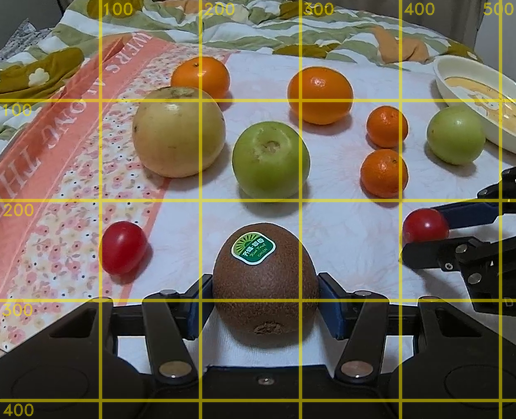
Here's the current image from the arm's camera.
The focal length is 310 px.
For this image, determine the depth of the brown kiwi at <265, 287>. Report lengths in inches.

~5.1 inches

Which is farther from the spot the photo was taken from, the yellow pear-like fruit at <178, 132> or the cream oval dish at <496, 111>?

The cream oval dish

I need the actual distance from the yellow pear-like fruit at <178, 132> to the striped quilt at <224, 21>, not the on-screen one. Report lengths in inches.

~32.7 inches

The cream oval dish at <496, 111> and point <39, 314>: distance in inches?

~20.6 inches

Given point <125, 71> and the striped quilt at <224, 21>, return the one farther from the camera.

The striped quilt at <224, 21>

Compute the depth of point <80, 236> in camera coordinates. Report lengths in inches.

~7.9 inches

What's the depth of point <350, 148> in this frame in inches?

~9.9 inches

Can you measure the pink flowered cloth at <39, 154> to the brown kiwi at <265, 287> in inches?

~10.6 inches

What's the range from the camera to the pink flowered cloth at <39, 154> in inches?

~9.8 inches

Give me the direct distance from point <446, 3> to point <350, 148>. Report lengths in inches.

~58.1 inches

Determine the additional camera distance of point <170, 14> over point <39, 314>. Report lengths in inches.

~28.0 inches

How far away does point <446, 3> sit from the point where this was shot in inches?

~40.4 inches

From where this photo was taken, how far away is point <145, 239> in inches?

~7.2 inches

